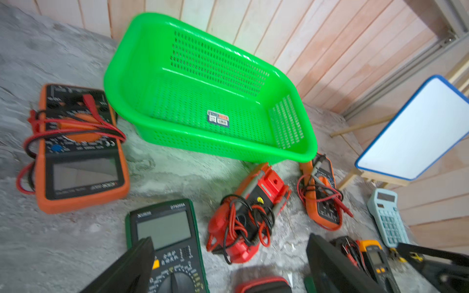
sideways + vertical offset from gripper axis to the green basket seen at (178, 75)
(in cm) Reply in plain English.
Shift 12.4 cm to the left and 5.9 cm up.
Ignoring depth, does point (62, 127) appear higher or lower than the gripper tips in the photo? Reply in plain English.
In the photo, point (62, 127) appears higher than the gripper tips.
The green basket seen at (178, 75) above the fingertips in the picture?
Yes.
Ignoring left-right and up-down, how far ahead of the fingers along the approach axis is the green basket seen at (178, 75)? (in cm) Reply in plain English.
About 36.3 cm, forward only.
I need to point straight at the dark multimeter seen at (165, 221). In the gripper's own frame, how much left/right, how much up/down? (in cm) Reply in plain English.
The sideways and vertical offset from the gripper's axis to the dark multimeter seen at (165, 221) is 8.6 cm to the left and 8.9 cm down.
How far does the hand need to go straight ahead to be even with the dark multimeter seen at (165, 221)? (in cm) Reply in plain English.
That'd be 9.2 cm.
